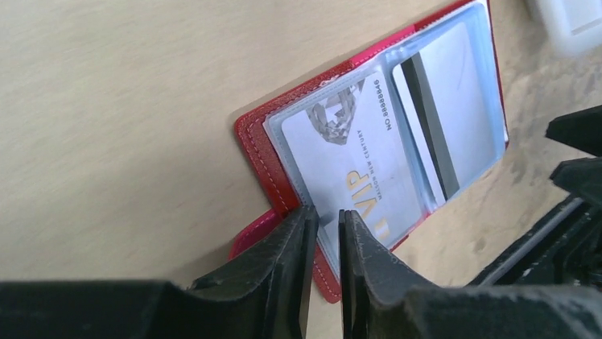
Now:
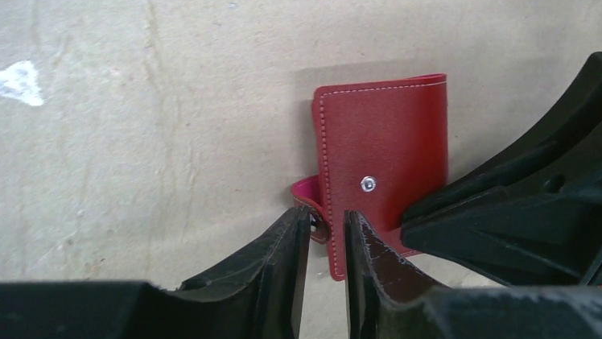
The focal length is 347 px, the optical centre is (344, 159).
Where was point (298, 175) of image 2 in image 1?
hidden
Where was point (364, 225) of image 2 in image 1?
on the gripper
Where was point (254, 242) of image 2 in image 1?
on the gripper
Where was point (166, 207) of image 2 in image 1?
out of view
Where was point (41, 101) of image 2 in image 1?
out of view
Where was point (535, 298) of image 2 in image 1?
on the gripper
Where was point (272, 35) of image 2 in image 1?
out of view
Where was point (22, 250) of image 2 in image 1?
out of view
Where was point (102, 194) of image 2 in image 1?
out of view
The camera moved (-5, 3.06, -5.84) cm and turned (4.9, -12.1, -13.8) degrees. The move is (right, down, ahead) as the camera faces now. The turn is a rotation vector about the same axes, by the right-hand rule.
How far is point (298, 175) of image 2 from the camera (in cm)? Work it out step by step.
Same point in image 1: hidden, so can't triangulate
Estimated depth ~ 18.4 cm
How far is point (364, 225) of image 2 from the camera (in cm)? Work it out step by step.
Same point in image 1: it moves with the camera, so can't triangulate
Estimated depth ~ 11.8 cm
